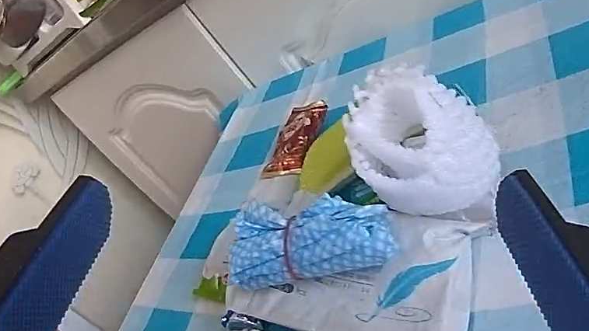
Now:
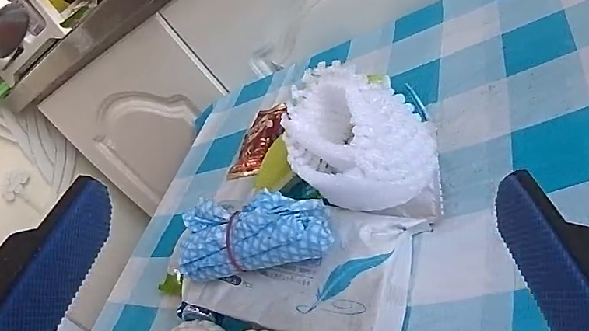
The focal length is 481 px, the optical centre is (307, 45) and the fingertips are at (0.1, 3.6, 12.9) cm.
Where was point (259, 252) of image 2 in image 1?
[320, 259]
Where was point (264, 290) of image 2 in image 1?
[319, 297]
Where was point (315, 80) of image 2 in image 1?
[379, 80]
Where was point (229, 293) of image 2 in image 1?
[282, 301]
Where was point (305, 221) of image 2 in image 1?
[370, 227]
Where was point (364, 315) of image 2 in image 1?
[430, 322]
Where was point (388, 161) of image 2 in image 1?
[460, 165]
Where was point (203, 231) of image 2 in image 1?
[256, 237]
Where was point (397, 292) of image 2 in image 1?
[461, 298]
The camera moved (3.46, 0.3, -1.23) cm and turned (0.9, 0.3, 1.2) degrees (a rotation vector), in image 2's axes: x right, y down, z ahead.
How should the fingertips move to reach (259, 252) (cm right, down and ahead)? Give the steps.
Match in image 1: (320, 259)
Lens distortion: too large to triangulate
Estimated depth ≈ 24.6 cm
Right of the camera ≈ -2.6 cm
Down from the camera ≈ 11.4 cm
From the fingertips = (right, down, depth) − fingertips = (-2.6, 11.4, 24.6) − (0.1, 3.6, 12.9) = (-2.7, 7.8, 11.7) cm
Between the fingers? no
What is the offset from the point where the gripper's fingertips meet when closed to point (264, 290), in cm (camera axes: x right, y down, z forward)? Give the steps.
Match in image 1: (319, 297)
Lens distortion: too large to triangulate
Estimated depth ≈ 25.9 cm
Right of the camera ≈ -2.6 cm
Down from the camera ≈ 14.6 cm
From the fingertips = (right, down, depth) − fingertips = (-2.6, 14.6, 25.9) − (0.1, 3.6, 12.9) = (-2.7, 11.0, 13.0) cm
Between the fingers? no
